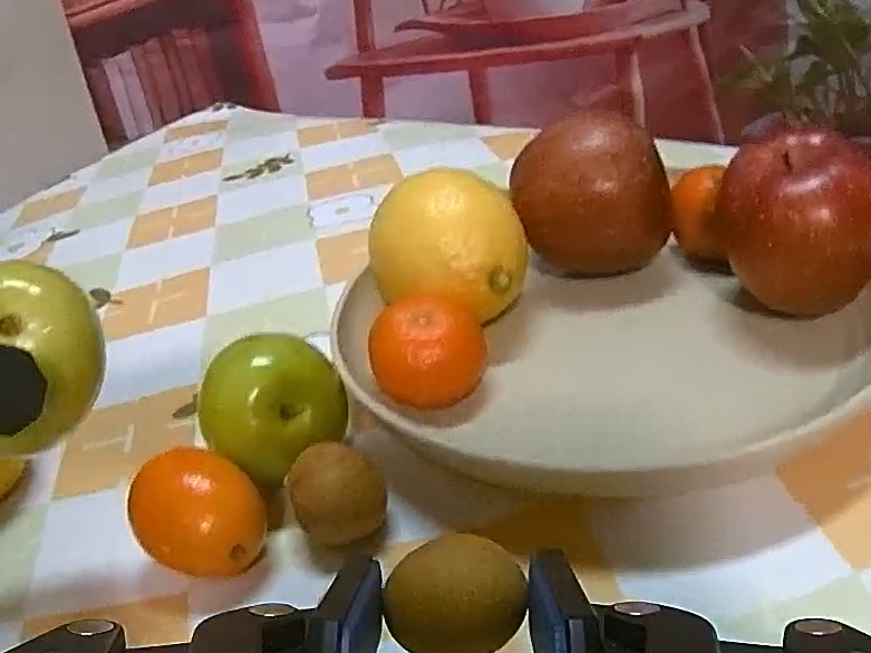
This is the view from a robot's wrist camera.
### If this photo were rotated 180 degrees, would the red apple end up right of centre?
No.

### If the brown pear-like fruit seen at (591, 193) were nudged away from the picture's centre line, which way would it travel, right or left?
Right.

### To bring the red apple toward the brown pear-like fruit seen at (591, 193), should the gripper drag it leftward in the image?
Yes.

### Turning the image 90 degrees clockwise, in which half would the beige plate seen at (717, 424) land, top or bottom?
Bottom.

